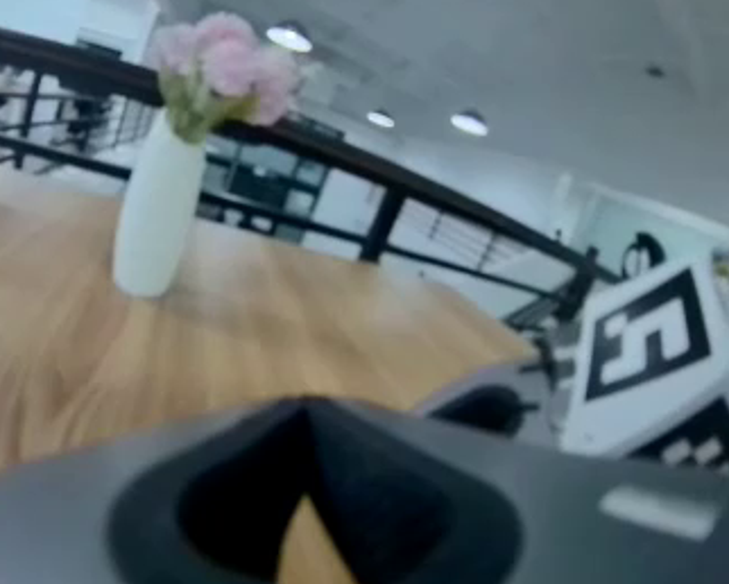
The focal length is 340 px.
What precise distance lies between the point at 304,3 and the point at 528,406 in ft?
17.401

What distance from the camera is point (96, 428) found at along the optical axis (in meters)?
0.178

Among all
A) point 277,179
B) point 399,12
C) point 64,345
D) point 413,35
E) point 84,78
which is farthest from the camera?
point 277,179

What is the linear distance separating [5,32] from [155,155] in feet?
2.009

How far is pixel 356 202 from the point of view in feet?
20.966

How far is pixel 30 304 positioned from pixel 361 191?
6.431m

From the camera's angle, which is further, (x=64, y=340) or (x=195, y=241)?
(x=195, y=241)

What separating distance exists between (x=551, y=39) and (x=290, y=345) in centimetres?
492.3

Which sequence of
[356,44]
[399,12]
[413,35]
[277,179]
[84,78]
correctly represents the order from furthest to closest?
1. [277,179]
2. [356,44]
3. [413,35]
4. [399,12]
5. [84,78]

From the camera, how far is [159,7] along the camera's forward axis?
2.616 meters

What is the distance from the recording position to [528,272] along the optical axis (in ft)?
13.671

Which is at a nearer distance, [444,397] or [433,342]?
[444,397]

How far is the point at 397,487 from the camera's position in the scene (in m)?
0.074

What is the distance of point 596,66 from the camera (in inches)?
140.85

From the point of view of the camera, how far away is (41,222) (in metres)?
0.325

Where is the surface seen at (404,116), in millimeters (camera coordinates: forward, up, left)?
(5935, 3261, -840)

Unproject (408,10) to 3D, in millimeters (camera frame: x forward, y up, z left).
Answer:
(3454, 3487, -709)

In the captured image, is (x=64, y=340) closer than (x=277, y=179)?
Yes

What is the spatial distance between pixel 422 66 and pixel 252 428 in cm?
600.7

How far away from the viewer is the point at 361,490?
0.275 ft

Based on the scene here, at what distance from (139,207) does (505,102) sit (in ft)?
20.771

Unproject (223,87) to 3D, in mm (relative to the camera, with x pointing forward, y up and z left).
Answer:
(208, 152, 102)

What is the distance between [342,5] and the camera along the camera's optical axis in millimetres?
3550
